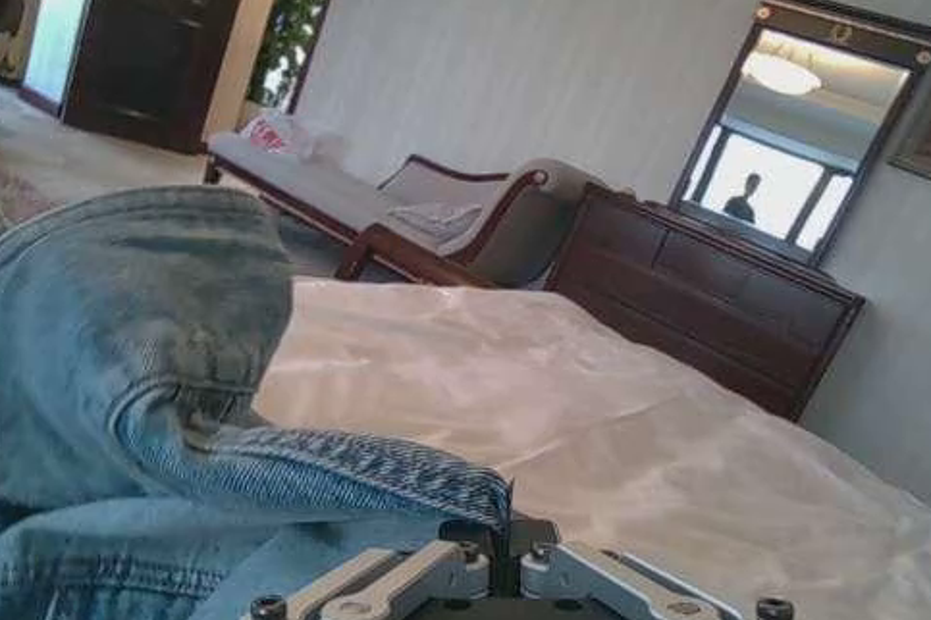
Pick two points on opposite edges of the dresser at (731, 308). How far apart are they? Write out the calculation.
Physical size ≈ 112.6 cm
Edges: (572, 227), (829, 359)
Size in pixels = √((829 - 572)² + (359 - 227)²) = 289 px
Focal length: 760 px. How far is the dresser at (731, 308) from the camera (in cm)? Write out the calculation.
Depth = focal length · physical size / size in pixels = 760 · 112.6 / 289 = 296.1 cm
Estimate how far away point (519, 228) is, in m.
3.223
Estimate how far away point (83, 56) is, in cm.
434.1
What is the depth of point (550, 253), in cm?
356.4
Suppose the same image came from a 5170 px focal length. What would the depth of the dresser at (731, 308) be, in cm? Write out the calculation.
Depth = focal length · physical size / size in pixels = 5170 · 112.6 / 289 = 2014.3 cm
